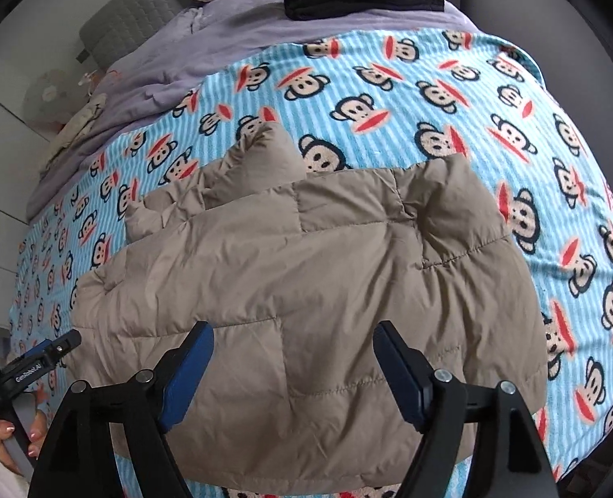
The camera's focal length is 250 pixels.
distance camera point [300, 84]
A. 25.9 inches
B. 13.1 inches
B
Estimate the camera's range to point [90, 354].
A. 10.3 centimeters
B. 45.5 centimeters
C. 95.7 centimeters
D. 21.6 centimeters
D
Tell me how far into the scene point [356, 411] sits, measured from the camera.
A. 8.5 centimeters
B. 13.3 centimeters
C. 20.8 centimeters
B
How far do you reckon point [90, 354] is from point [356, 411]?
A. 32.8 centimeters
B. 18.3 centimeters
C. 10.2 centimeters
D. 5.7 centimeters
A
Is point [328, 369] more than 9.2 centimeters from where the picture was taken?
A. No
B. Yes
B
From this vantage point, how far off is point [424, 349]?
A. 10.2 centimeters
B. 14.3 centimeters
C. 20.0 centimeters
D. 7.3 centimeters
B
